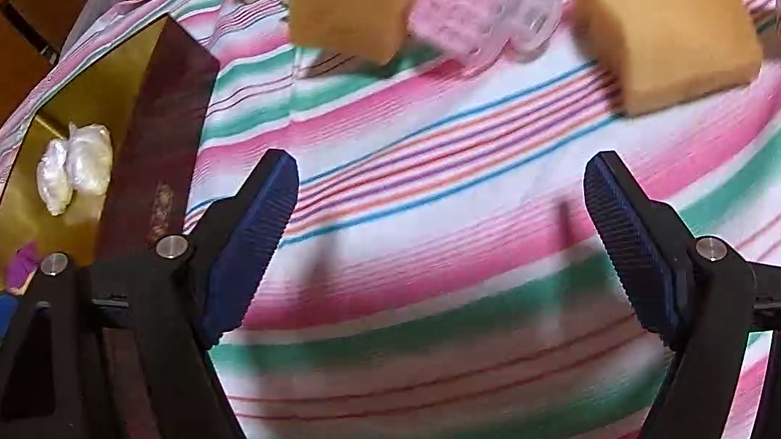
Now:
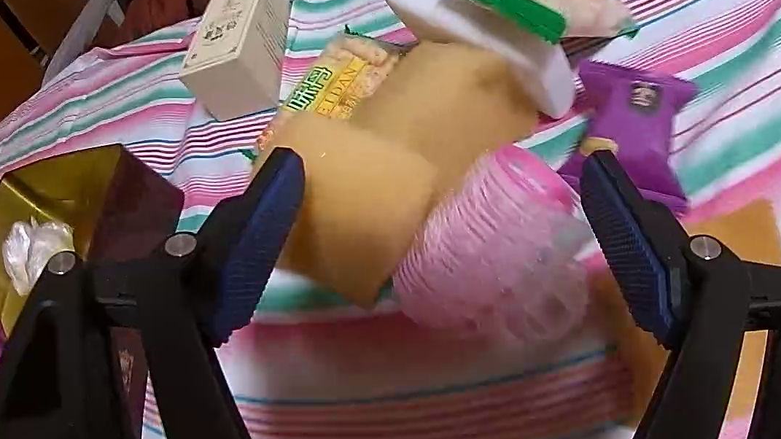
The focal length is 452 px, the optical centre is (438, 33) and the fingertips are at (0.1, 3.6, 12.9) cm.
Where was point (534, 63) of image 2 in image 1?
out of view
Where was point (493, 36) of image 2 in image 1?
out of view
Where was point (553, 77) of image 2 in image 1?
out of view
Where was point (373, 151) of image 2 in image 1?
out of view
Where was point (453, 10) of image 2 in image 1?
out of view
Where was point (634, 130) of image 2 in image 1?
out of view
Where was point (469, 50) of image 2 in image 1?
out of view
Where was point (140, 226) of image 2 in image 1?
[178, 103]
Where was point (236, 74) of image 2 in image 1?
out of view
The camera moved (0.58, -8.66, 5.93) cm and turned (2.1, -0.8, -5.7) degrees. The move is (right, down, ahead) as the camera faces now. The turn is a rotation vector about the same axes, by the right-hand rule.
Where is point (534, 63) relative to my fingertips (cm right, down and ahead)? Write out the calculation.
Match in image 1: out of view, so can't triangulate
Depth ≈ 17.3 cm
Right of the camera = (x - centre x) × depth / focal length = (534 - 438) × 17.3 / 452 = 3.7 cm
Down from the camera = (y - centre y) × depth / focal length = (63 - 33) × 17.3 / 452 = 1.1 cm
Offset = (right, down, depth) - fingertips = (3.7, 1.1, 17.3) - (0.1, 3.6, 12.9) = (3.6, -2.5, 4.4) cm
Would closing now pinch that exact spot? no
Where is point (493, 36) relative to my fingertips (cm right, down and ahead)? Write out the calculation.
Match in image 1: out of view, so can't triangulate
Depth ≈ 18.4 cm
Right of the camera = (x - centre x) × depth / focal length = (493 - 438) × 18.4 / 452 = 2.2 cm
Down from the camera = (y - centre y) × depth / focal length = (36 - 33) × 18.4 / 452 = 0.1 cm
Offset = (right, down, depth) - fingertips = (2.2, 0.1, 18.4) - (0.1, 3.6, 12.9) = (2.1, -3.5, 5.5) cm
Would closing now pinch that exact spot? no
